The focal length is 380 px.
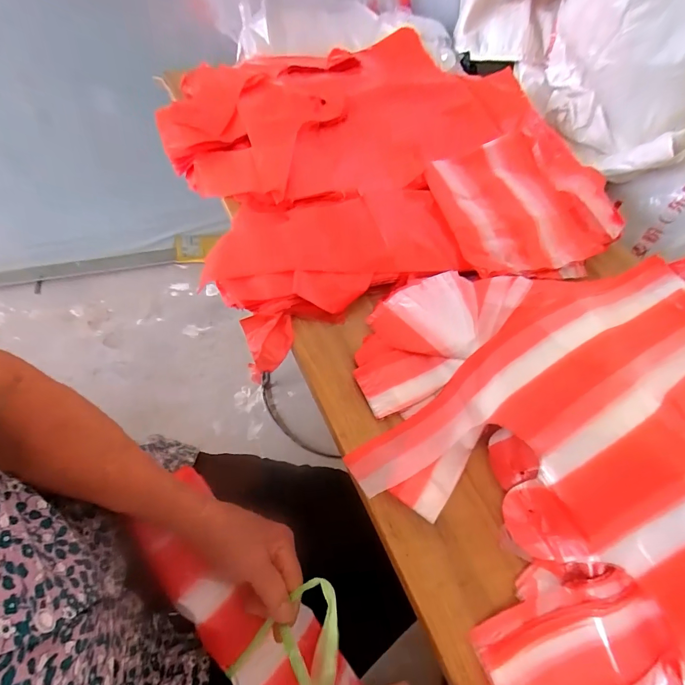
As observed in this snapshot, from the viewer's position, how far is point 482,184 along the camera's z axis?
0.49 metres

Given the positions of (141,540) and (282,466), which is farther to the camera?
(282,466)

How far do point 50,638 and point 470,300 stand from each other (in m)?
0.41

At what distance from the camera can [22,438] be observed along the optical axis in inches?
10.52

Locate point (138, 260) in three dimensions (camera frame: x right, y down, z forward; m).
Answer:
(-0.492, -0.197, 0.906)

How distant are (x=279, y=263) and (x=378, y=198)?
15.6cm

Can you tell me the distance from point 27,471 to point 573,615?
1.356 feet

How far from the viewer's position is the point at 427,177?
1.571 ft

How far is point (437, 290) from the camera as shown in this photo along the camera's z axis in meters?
0.41

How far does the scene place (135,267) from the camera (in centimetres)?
90.0

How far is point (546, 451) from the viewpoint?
0.944 feet

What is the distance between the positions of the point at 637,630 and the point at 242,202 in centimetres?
52.9

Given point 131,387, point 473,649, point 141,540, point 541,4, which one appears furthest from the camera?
point 131,387

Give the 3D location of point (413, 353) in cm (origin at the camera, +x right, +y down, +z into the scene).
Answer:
(6.9, 1.1, 37.5)

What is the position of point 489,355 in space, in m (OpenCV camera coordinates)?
(0.133, 0.013, 0.347)

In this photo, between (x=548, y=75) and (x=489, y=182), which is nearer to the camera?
(x=489, y=182)

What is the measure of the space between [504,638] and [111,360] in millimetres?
831

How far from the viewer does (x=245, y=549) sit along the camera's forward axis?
30.5 centimetres

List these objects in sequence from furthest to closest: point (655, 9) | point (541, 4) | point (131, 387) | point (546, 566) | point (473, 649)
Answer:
1. point (131, 387)
2. point (541, 4)
3. point (655, 9)
4. point (546, 566)
5. point (473, 649)

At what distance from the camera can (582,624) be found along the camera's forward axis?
0.873 feet

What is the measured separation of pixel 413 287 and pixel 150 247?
75.6 cm

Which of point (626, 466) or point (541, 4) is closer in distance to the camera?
point (626, 466)

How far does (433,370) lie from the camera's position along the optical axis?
367 mm
